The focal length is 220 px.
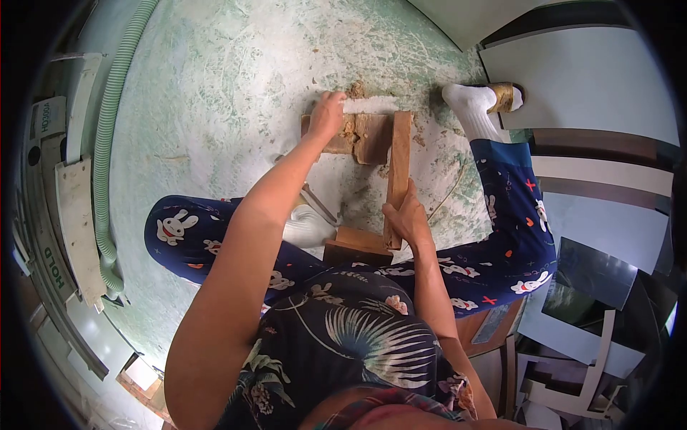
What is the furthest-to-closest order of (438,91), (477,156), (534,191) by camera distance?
1. (438,91)
2. (477,156)
3. (534,191)

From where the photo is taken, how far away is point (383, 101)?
1.619 ft

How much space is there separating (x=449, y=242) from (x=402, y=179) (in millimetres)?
315

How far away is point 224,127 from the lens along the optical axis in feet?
1.686

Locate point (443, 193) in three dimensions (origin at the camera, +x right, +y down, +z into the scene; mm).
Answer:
(257, -64, 575)

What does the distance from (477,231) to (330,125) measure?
53.0 centimetres

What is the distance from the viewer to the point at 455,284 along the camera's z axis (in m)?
0.362

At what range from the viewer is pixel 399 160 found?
43.8 cm

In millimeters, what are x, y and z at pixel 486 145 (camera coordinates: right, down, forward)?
(268, -140, 362)

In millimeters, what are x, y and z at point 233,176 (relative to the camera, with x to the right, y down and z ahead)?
(-340, -115, 570)

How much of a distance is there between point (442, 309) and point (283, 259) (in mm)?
301

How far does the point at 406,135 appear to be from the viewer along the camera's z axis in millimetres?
451

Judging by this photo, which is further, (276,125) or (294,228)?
(276,125)

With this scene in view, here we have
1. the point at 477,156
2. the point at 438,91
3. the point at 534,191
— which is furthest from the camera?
the point at 438,91

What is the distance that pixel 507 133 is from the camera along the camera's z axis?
490mm

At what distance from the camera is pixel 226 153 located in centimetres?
54.3

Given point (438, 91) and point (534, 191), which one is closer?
point (534, 191)

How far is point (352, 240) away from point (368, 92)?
371 millimetres

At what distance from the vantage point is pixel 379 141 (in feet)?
1.712

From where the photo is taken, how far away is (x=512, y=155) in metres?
0.327

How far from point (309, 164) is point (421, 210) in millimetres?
221

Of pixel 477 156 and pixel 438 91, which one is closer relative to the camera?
pixel 477 156

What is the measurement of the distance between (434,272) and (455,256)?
0.217 feet
